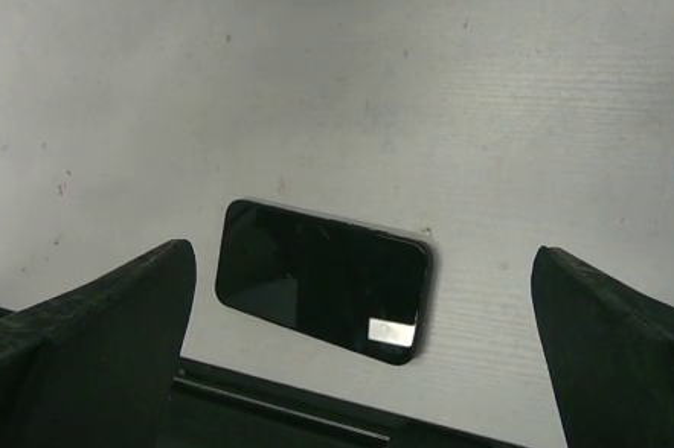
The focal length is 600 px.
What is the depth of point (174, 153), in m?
0.422
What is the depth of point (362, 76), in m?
0.354
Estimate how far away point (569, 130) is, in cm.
30.0
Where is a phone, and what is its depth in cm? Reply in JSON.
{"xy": [345, 284], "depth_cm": 34.9}
